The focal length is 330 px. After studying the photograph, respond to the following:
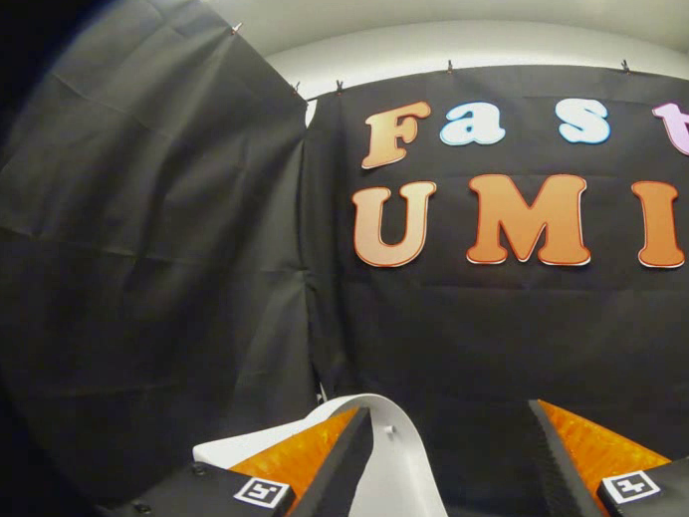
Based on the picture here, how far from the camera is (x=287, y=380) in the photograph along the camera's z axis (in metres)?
1.07

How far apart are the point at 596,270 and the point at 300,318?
98.2 cm

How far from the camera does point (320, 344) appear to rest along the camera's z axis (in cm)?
114.4

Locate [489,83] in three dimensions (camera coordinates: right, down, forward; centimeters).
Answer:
(46.2, -76.1, 95.9)

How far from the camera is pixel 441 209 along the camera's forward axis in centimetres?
97.8

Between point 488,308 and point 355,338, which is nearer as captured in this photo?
point 488,308

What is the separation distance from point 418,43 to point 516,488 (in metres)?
2.10

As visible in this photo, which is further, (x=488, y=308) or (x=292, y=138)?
(x=292, y=138)

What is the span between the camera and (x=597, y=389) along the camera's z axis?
65.5 cm

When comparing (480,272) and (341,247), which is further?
(341,247)

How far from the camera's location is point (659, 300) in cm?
58.9

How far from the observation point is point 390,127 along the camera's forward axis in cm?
112.8

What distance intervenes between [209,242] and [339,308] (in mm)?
517

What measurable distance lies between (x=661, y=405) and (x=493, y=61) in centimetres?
156.0

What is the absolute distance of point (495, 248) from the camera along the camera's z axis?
0.87m

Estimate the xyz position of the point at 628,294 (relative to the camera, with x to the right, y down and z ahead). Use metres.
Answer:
(0.773, 0.107, 0.646)

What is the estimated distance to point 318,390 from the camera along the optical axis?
44.43 inches

